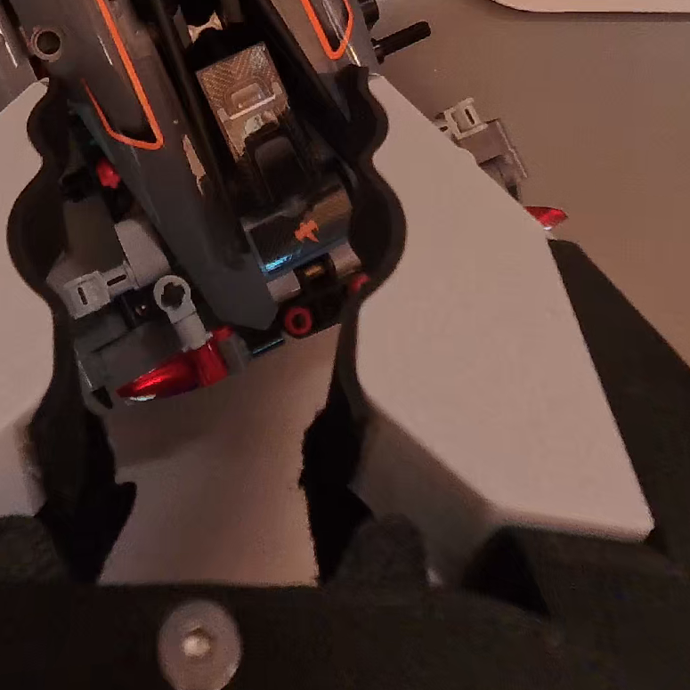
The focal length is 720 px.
Input: How far away does pixel (162, 67) sit from the point where this was shot? Roughly is fine. Spell it out.
Output: Thirteen centimetres
Input: Which of pixel (334, 343) and pixel (143, 620) is the camera farther from?
Output: Pixel (334, 343)
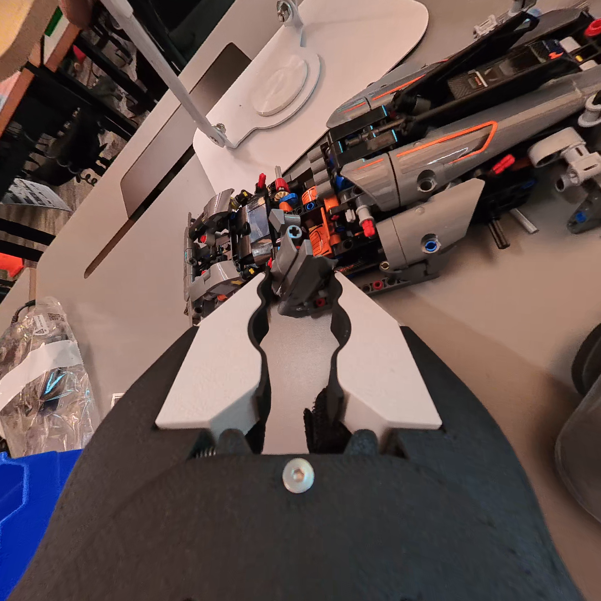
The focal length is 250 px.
Input: How far away does pixel (220, 423) sit from the point where this was shot? Roughly is fine. Spell it out.
Output: Six centimetres
Input: Which of pixel (502, 159) and pixel (88, 36) is the camera farther from?
Output: Pixel (88, 36)
